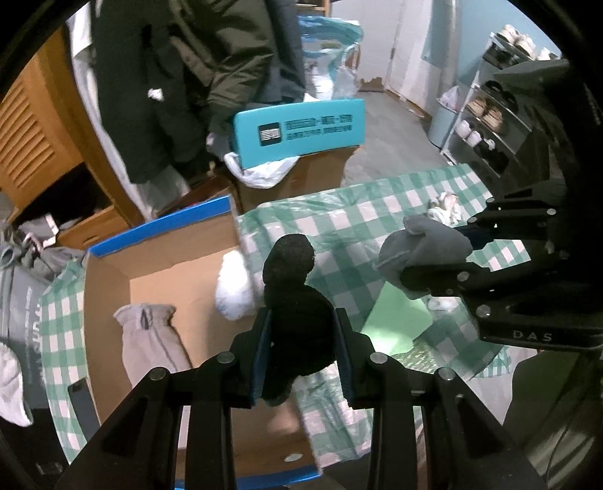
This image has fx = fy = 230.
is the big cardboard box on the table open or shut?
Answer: It's open, with its inside in plain view.
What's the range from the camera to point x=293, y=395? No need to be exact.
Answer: approximately 25cm
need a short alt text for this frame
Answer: Black gripper jaws around a dark bundled item above a cardboard box on a checked tablecloth.
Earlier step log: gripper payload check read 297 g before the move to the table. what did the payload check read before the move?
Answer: It read 297 g.
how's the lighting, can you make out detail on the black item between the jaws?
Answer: The room is lit well enough, but the black item is so dark that little of its detail shows.
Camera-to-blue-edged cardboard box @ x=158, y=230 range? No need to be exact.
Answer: approximately 25cm
